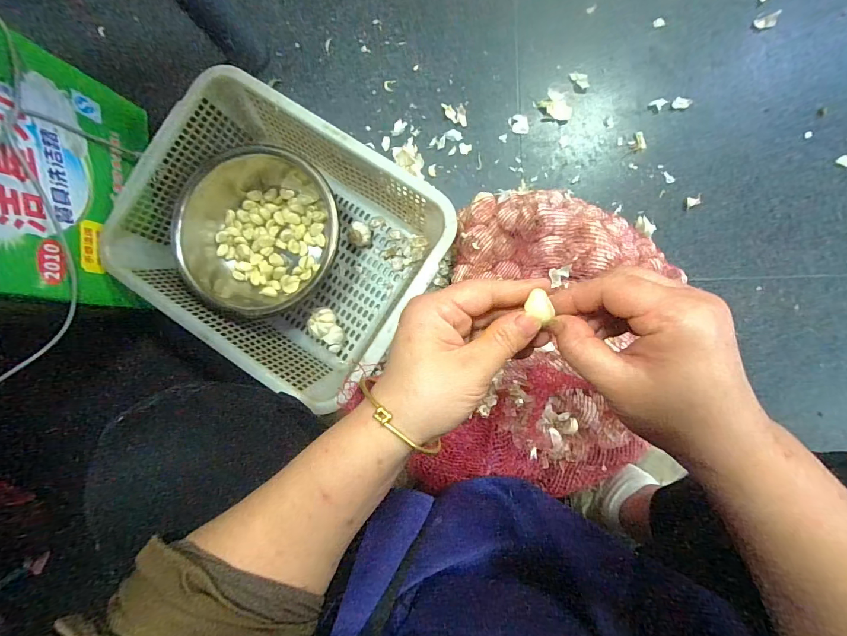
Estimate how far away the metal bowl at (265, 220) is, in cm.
68.3
